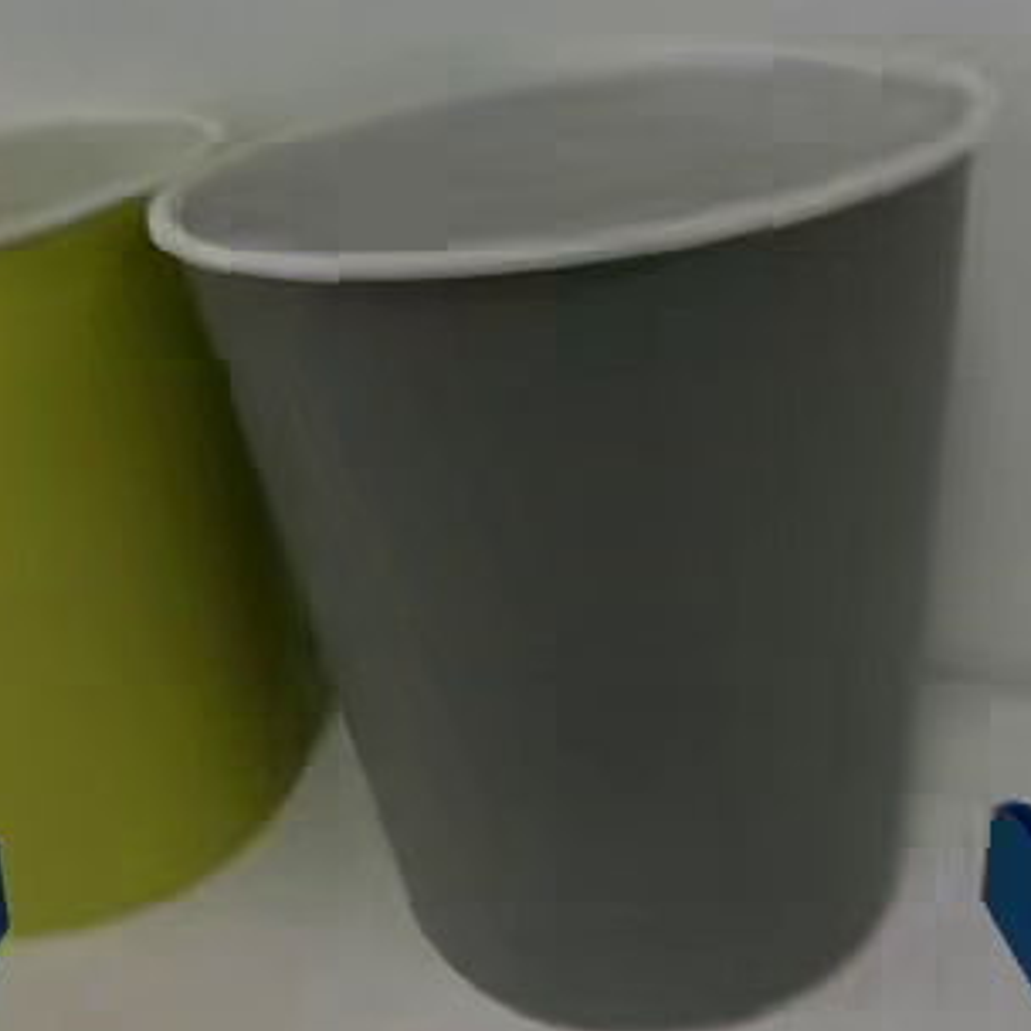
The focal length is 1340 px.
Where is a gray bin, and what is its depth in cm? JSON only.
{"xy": [605, 510], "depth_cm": 27.8}
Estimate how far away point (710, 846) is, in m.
0.33
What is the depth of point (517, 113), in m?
0.42
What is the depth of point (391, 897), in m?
0.43
